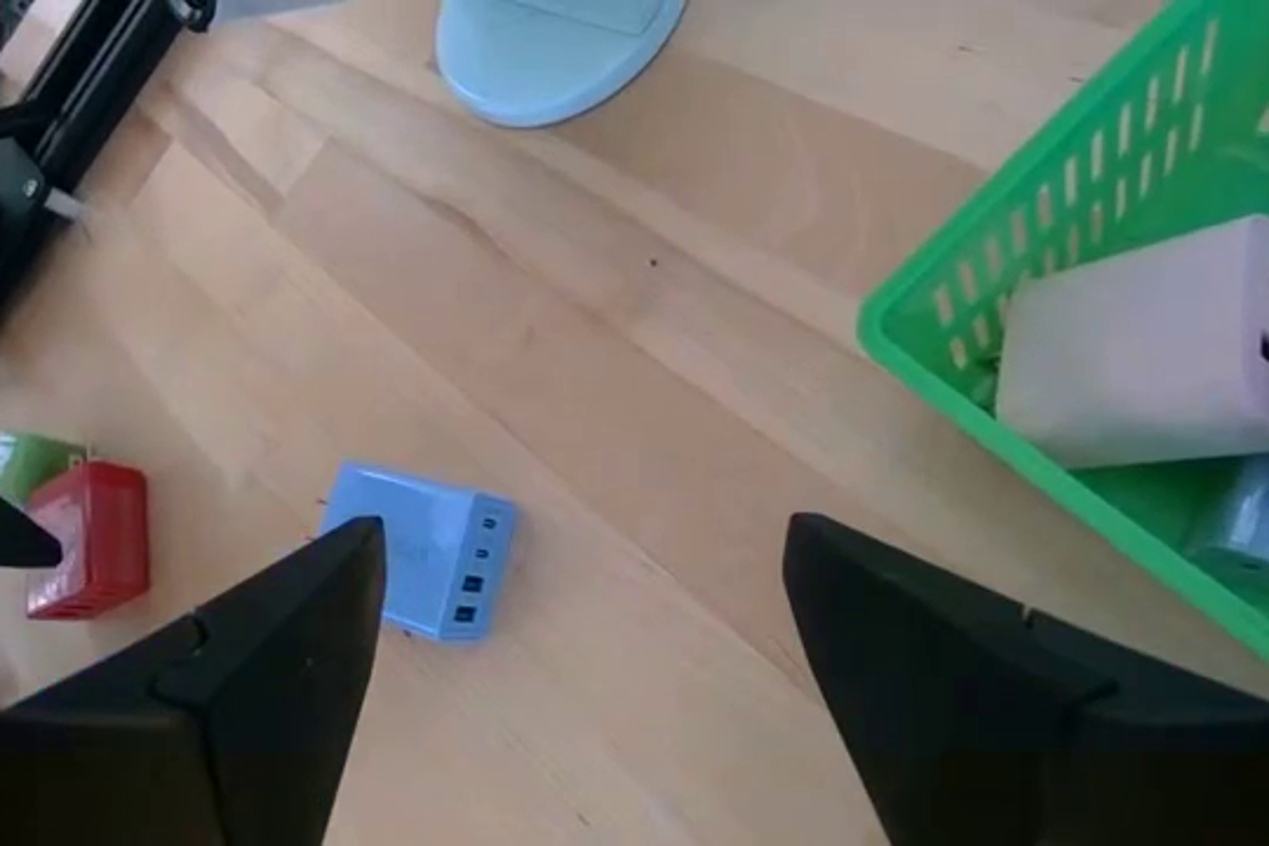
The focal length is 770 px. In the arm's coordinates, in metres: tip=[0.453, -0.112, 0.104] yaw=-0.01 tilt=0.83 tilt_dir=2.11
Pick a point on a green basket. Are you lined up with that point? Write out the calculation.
Green basket: at (1091, 353)
Going straight down, the gripper lands at: (774, 608)
Offset right in the picture ≈ 0.075 m
Offset up in the picture ≈ 0.044 m
Picture right, in the arm's axes = (cos(yaw), sin(yaw)) = (cos(-0.01), sin(-0.01)) = (1.000, -0.010)
Picture up, in the arm's axes = (-sin(yaw), cos(yaw)) = (0.010, 1.000)
Move = offset right * picture right + offset up * picture up = 0.075 * (1.000, -0.010) + 0.044 * (0.010, 1.000) = (0.075, 0.043) m
Target = tip + move = (0.453, -0.112) + (0.075, 0.043) = (0.528, -0.069) m
Length of the move = sqrt(0.075^2 + 0.043^2) = 0.086 m
Lined up (within 0.02 m)? 0.086 >= 0.02, so no
